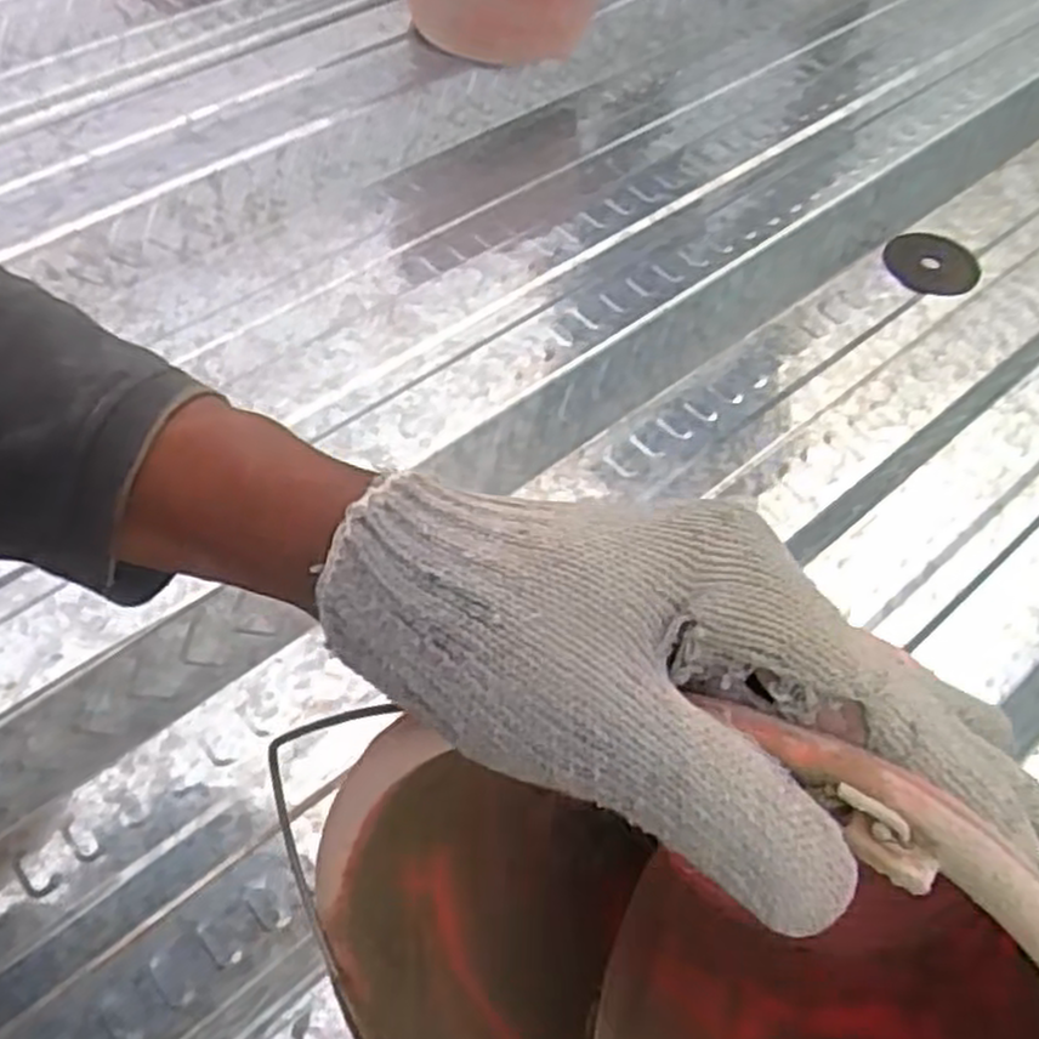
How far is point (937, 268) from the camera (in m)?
0.78
